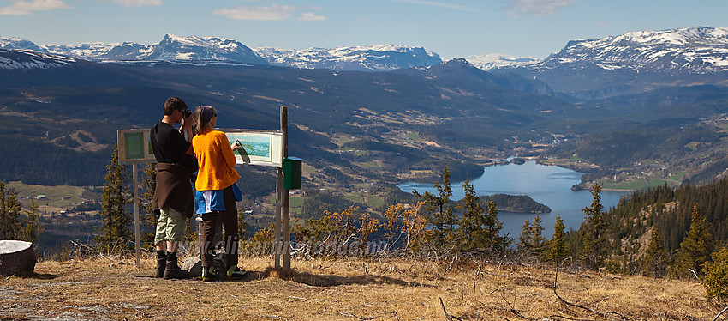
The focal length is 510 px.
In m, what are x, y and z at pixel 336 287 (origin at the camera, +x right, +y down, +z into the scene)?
(-0.52, 2.37, 9.48)

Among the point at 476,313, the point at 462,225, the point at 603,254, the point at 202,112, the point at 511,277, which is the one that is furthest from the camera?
the point at 603,254

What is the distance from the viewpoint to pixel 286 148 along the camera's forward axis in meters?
9.63

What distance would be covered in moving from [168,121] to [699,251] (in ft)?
180

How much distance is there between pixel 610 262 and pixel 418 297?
36.7 meters

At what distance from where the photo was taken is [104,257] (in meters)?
11.5

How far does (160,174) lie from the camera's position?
29.9 feet

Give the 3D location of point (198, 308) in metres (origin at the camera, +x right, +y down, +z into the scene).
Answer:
(-2.37, 2.12, 7.27)

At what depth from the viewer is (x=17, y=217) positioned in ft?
116

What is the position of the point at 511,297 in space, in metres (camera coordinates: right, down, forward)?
(2.57, 2.37, 8.82)

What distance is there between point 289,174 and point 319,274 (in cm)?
239

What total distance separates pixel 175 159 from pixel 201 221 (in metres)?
1.26

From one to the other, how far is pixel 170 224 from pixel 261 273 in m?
2.04

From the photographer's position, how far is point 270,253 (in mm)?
12984

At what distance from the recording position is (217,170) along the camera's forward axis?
8.93 m

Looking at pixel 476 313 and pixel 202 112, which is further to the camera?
pixel 202 112

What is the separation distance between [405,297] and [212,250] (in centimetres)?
362

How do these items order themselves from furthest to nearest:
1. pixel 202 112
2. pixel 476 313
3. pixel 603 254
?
pixel 603 254
pixel 202 112
pixel 476 313

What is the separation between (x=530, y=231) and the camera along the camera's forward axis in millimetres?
39500

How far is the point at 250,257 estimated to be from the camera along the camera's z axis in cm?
1260

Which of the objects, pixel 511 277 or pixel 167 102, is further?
pixel 511 277

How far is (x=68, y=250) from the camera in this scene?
13.0 metres

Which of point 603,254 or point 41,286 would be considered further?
point 603,254
